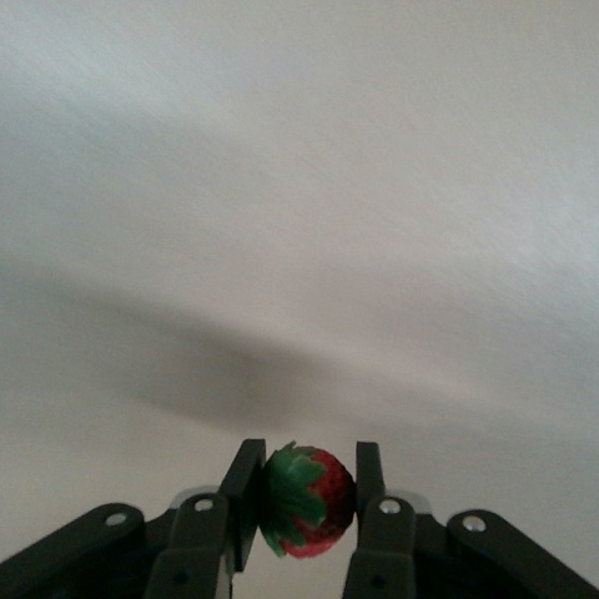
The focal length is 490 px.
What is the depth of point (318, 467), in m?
0.138
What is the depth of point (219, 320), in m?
0.200
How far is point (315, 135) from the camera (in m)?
0.185
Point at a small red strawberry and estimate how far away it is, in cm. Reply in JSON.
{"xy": [308, 487], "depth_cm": 13.4}
